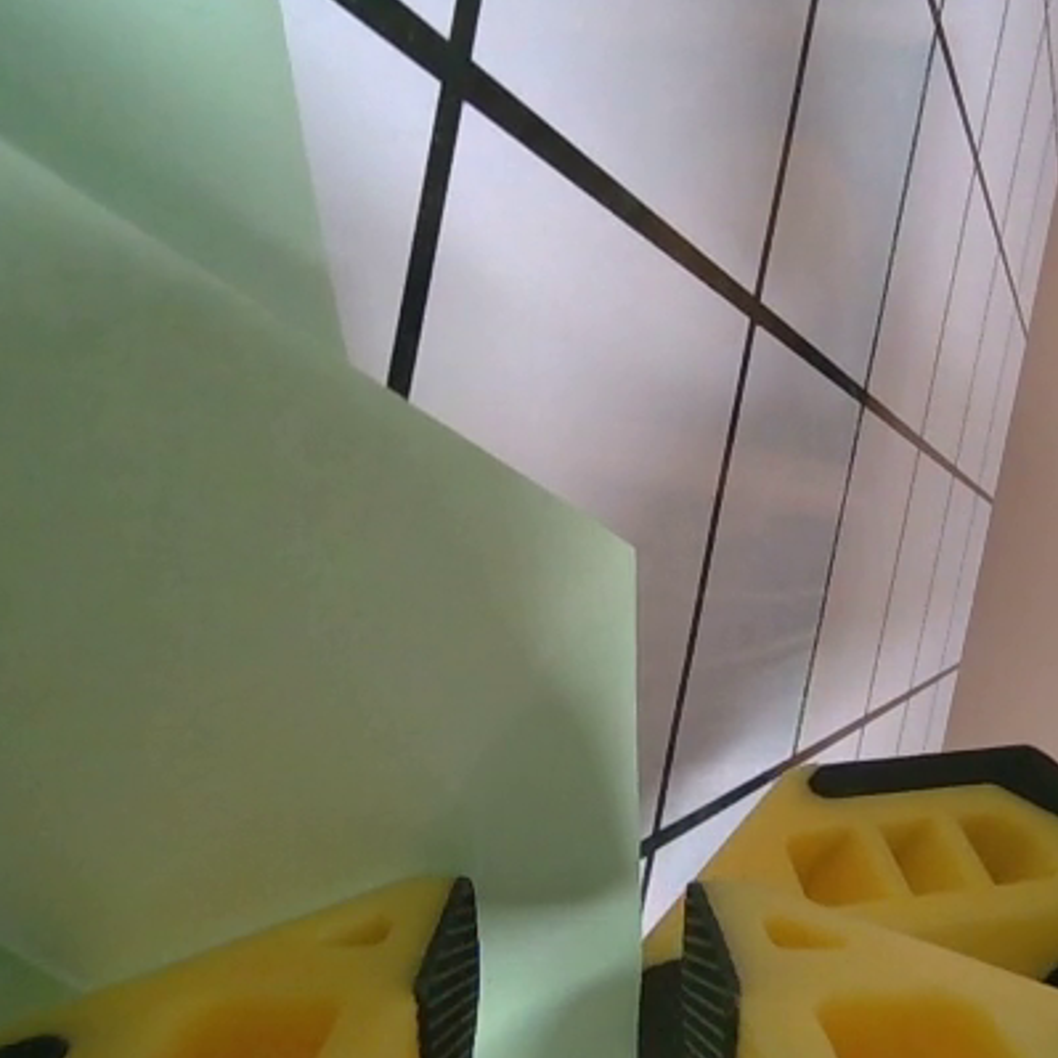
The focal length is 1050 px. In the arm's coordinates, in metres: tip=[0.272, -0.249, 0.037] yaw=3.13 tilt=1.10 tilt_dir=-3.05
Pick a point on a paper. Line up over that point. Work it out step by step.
Paper: at (120, 568)
Where the gripper would land: (475, 888)
Offset right in the image ≈ -0.025 m
Offset up in the image ≈ 0.041 m
Image right, in the arm's axes = (cos(yaw), sin(yaw)) = (cos(3.13), sin(3.13)) = (-1.000, 0.012)
Image up, in the arm's axes = (-sin(yaw), cos(yaw)) = (-0.012, -1.000)
Move = offset right × image right + offset up × image up = -0.025 × (-1.000, 0.012) + 0.041 × (-0.012, -1.000) = (0.025, -0.041) m
Target = tip + move = (0.272, -0.249) + (0.025, -0.041) = (0.297, -0.290) m
Distance to move = √(0.025² + (-0.041)²) = 0.048 m
Lined up already (within 0.02 m)? 0.048 ≥ 0.02, so no
